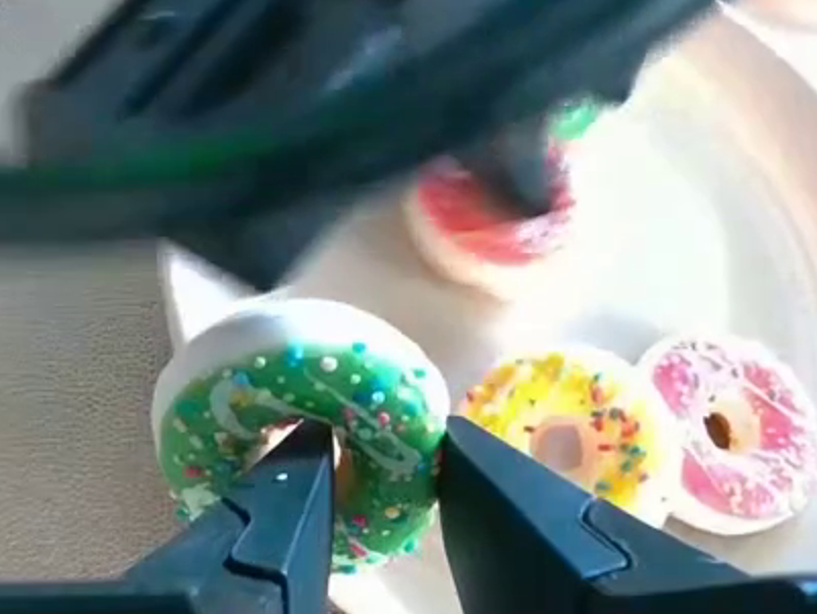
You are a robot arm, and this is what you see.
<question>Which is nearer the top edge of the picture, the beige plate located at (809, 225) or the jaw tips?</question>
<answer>The beige plate located at (809, 225)</answer>
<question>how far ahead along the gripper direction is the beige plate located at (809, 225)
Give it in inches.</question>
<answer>~3.7 inches</answer>
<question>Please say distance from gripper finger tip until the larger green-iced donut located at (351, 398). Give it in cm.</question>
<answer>~2.1 centimetres</answer>
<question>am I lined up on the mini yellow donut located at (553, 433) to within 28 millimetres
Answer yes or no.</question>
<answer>No</answer>
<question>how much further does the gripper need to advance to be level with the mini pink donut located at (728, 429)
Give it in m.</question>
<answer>~0.047 metres</answer>
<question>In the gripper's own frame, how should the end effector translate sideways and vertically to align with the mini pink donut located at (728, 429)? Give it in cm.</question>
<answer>Right by 8.8 centimetres, down by 2.4 centimetres</answer>
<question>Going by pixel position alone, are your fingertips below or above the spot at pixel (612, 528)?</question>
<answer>Above</answer>
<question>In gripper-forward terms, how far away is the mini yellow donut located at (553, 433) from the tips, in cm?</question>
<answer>~3.8 centimetres</answer>
